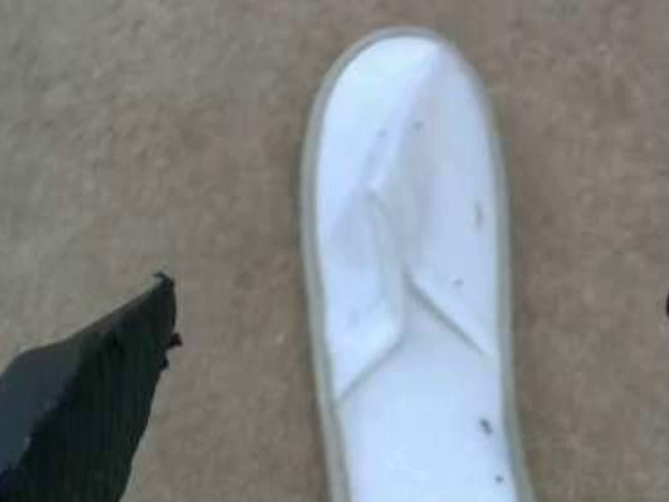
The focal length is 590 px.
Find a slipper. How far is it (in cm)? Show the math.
Position in the image: (405, 228)
Edge pixels: (314, 372), (510, 352)
Span in the image = √((510 − 314)² + (372 − 352)²) = 197 px
True span ≈ 9.2 cm
Depth = focal length × true span ÷ span in the image = 590 × 9.2 ÷ 197 = 27.6 cm
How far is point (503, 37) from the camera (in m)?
0.377
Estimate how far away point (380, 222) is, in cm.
28.2
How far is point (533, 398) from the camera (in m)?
0.283
